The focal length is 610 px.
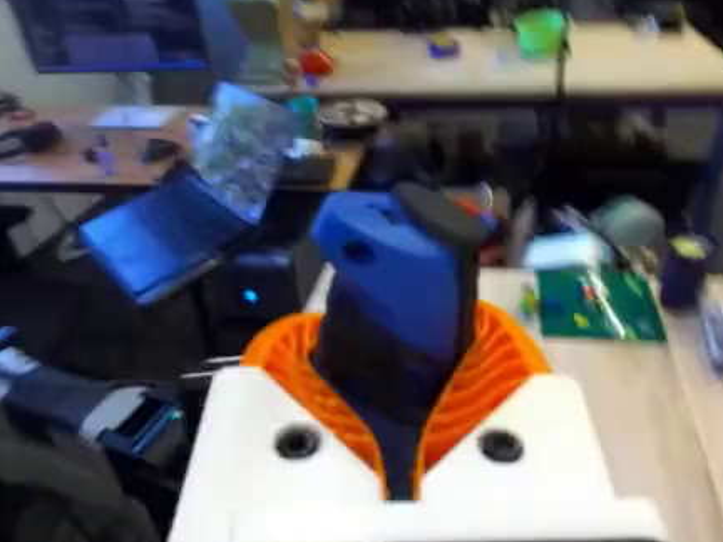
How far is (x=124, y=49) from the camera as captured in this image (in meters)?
1.883

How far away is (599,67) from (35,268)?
2489 millimetres

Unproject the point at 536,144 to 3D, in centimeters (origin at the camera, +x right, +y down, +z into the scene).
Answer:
(84.2, -60.9, 292.3)

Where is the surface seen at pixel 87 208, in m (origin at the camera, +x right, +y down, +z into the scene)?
(-1.351, -0.311, 3.070)

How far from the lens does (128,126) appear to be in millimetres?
1970

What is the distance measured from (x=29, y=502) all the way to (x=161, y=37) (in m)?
1.382

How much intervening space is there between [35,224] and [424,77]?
1.855 m

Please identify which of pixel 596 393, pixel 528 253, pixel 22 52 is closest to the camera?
pixel 596 393

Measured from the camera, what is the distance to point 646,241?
113.9 cm

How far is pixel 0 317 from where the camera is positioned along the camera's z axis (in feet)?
5.500

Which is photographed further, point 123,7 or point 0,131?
point 0,131

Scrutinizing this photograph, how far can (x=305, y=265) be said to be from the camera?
166.2 centimetres

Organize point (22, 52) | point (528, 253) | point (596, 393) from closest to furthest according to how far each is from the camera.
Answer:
point (596, 393) < point (528, 253) < point (22, 52)

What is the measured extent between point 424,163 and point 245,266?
1.513 meters

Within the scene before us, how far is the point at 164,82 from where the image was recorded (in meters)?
2.557

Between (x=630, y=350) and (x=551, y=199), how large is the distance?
5.608 ft

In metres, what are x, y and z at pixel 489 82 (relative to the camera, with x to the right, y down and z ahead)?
(0.456, -0.671, 2.166)

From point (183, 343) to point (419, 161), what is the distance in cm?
135.5

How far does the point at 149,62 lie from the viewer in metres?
1.890

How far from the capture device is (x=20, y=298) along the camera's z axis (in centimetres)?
173.6

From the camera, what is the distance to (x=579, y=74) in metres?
2.167

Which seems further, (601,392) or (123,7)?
(123,7)
